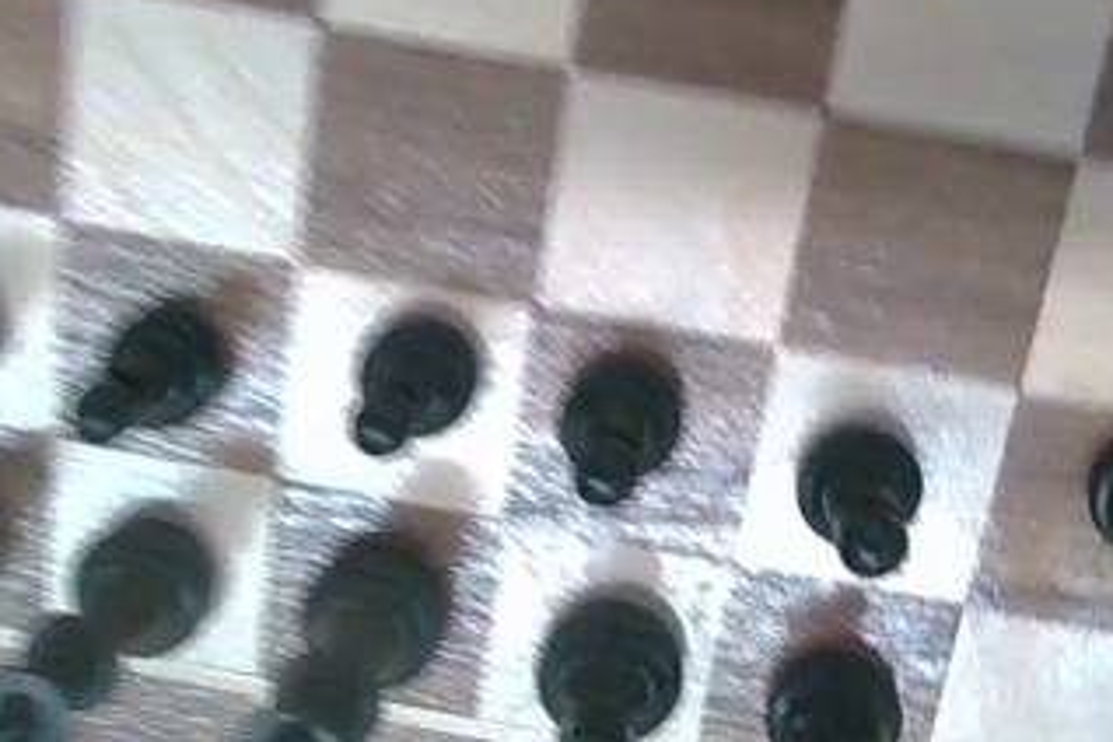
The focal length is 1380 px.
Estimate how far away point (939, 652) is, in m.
0.18
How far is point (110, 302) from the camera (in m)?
0.18
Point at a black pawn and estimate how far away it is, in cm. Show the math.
Location: (859, 474)
Opposite edges: (823, 536), (912, 456)
Apparent span = √((912 − 823)² + (536 − 456)²) = 120 px
Real span ≈ 1.5 cm
Depth = focal length × real span / apparent span = 1380 × 1.5 / 120 = 17.2 cm
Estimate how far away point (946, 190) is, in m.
0.17
